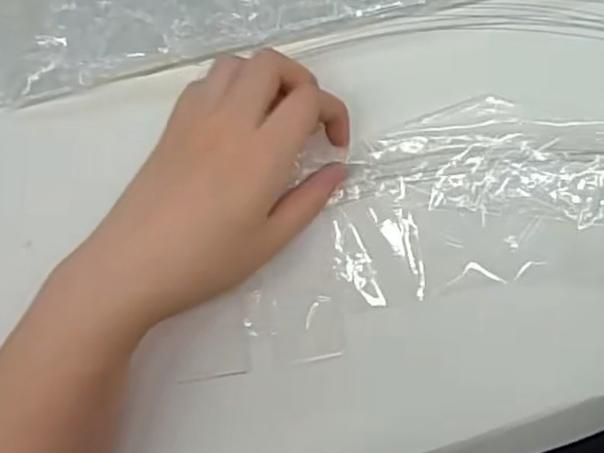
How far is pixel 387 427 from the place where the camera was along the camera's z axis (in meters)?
0.36

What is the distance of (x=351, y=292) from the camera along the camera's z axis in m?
0.36

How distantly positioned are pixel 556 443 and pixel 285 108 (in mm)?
226

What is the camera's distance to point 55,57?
375mm

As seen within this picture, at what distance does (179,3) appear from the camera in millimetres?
363

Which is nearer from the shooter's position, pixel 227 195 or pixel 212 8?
pixel 227 195

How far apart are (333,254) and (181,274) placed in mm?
83

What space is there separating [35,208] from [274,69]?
7.26 inches

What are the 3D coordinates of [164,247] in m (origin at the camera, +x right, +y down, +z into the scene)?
(-0.059, 0.008, 0.314)

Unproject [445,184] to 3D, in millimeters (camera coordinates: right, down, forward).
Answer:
(76, -22, 352)

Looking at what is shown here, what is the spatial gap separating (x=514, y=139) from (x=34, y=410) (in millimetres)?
262

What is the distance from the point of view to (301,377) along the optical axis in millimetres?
368

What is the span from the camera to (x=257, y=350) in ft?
1.22

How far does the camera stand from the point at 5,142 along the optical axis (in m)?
0.42

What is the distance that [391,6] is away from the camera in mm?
355

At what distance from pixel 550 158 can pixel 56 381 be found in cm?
26.1

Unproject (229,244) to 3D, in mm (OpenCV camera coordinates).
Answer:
(-32, 7, 322)

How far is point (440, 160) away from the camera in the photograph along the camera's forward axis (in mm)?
356

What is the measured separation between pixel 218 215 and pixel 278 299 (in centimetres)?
7.2

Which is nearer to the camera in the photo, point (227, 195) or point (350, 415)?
point (227, 195)
